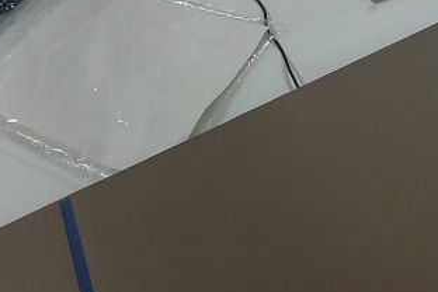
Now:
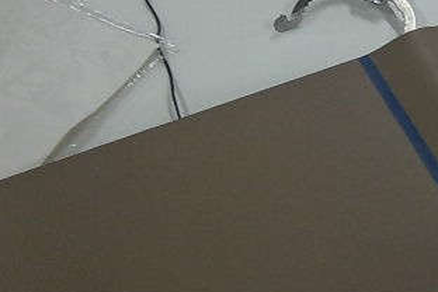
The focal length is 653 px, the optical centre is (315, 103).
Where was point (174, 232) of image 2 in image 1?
[326, 177]
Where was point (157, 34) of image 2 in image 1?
[264, 18]
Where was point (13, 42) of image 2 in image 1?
[139, 40]
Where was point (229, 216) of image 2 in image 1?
[372, 160]
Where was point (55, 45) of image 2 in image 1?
[176, 38]
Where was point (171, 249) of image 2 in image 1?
[327, 191]
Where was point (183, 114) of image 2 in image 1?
[300, 84]
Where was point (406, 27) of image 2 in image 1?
out of view
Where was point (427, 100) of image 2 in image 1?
out of view
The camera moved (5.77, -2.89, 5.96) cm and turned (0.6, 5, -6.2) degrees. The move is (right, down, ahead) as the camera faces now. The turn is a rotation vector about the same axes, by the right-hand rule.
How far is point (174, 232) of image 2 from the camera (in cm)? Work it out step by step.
Match in image 1: (326, 177)
Lens distortion: small
Corrected for the turn = (326, 177) rotated by (-0.6, -5, 6.2) degrees = (261, 182)
Shift in x = 261 - 174 = 87 px
Pixels from centre = 261 - 315 = -54 px
Depth = (focal length · move right - pixels from centre · move ahead) / shift = (653 · 5.77 - (-54) · 5.96) / 87 = (3767.81 - (-321.84)) / 87 = 4089.65 / 87 = 47.0 cm
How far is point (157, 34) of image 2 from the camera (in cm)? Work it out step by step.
Match in image 1: (264, 18)
Lens distortion: small
Corrected for the turn = (264, 18) rotated by (-0.6, -5, 6.2) degrees = (216, 16)
Shift in x = 216 - 157 = 59 px
Pixels from centre = 216 - 315 = -99 px
Depth = (focal length · move right - pixels from centre · move ahead) / shift = (653 · 5.77 - (-99) · 5.96) / 59 = (3767.81 - (-590.04)) / 59 = 4357.85 / 59 = 73.9 cm
